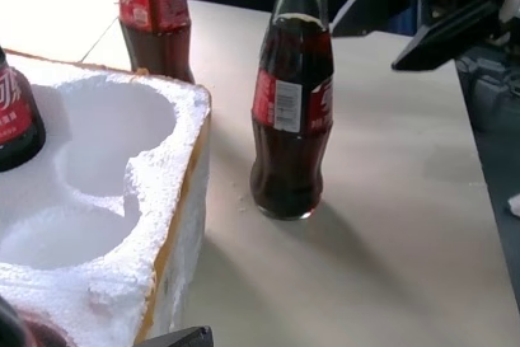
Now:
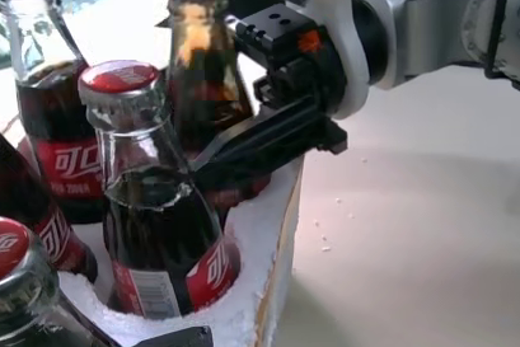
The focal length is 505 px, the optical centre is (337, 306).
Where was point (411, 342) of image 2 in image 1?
[325, 298]
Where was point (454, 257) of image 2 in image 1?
[370, 217]
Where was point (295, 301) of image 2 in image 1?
[209, 261]
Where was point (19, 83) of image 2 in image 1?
out of view
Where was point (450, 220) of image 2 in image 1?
[367, 182]
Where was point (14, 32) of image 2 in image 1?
out of view
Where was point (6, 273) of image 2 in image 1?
out of view
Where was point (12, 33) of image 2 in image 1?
out of view
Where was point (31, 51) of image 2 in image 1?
out of view
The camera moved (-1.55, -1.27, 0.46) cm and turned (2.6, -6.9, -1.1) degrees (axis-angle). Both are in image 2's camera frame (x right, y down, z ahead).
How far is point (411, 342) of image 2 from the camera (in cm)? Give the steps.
Same point in image 1: (325, 298)
Lens distortion: small
Without the rotation = (325, 298) rotated by (-2.6, 6.9, 1.1) degrees = (386, 321)
Parallax in x = 386 - 411 = -25 px
Pixels from centre = 386 - 337 = 49 px
Depth = (focal length × move right - pixels from centre × move ahead) / parallax = (505 × (-1.55) - 49 × 0.46) / (-25) = (-782.75 - 22.54) / (-25) = -805.29 / (-25) = 32.2 cm
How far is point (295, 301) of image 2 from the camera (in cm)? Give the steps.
Same point in image 1: (209, 261)
Lens distortion: small
Without the rotation = (209, 261) rotated by (-2.6, 6.9, 1.1) degrees = (273, 283)
Parallax in x = 273 - 295 = -22 px
Pixels from centre = 273 - 337 = -64 px
Depth = (focal length × move right - pixels from centre × move ahead) / parallax = (505 × (-1.55) - (-64) × 0.46) / (-22) = (-782.75 - (-29.44)) / (-22) = -753.31 / (-22) = 34.2 cm
